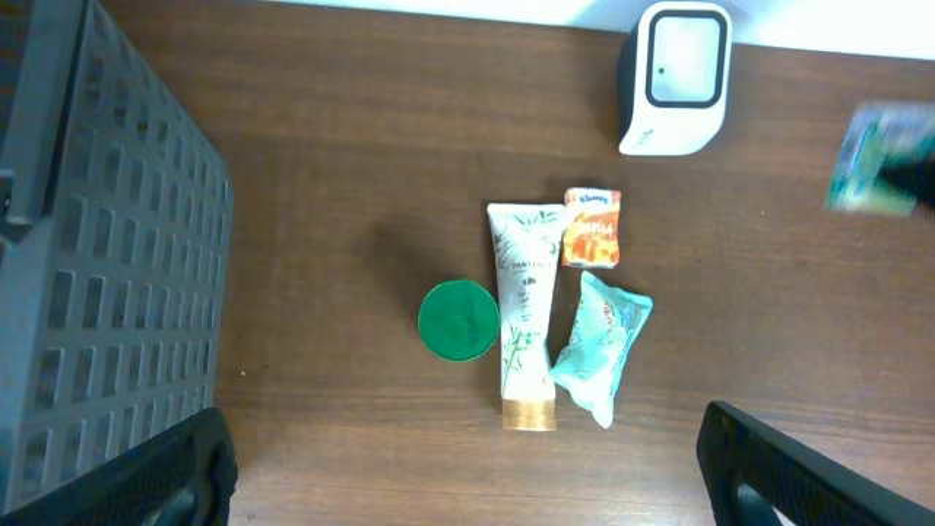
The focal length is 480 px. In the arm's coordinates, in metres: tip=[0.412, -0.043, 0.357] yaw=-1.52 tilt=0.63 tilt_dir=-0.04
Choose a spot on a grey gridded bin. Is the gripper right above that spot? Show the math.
Grey gridded bin: at (114, 235)
Spot straight below the gripper: (443, 365)
Gap right in the image ≈ -0.189 m
Gap up in the image ≈ 0.077 m
Image right, in the arm's axes = (cos(yaw), sin(yaw)) = (cos(-1.52), sin(-1.52)) = (0.051, -0.999)
Image up, in the arm's axes = (-sin(yaw), cos(yaw)) = (0.999, 0.051)
Move = gap right × image right + gap up × image up = -0.189 × (0.051, -0.999) + 0.077 × (0.999, 0.051) = (0.067, 0.193) m
Target = tip + move = (0.412, -0.043) + (0.067, 0.193) = (0.479, 0.150) m
Distance to move = √(0.067² + 0.193²) = 0.204 m
Lined up (within 0.02 m)? 0.204 ≥ 0.02, so no
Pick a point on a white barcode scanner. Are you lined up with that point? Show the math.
White barcode scanner: at (674, 65)
Spot straight below the gripper: (443, 365)
Gap right in the image ≈ 0.205 m
Gap up in the image ≈ 0.275 m
Image right, in the arm's axes = (cos(yaw), sin(yaw)) = (cos(-1.52), sin(-1.52)) = (0.051, -0.999)
Image up, in the arm's axes = (-sin(yaw), cos(yaw)) = (0.999, 0.051)
Move = gap right × image right + gap up × image up = 0.205 × (0.051, -0.999) + 0.275 × (0.999, 0.051) = (0.285, -0.191) m
Target = tip + move = (0.412, -0.043) + (0.285, -0.191) = (0.697, -0.234) m
Distance to move = √(0.285² + (-0.191)²) = 0.343 m
Lined up (within 0.02 m)? 0.343 ≥ 0.02, so no
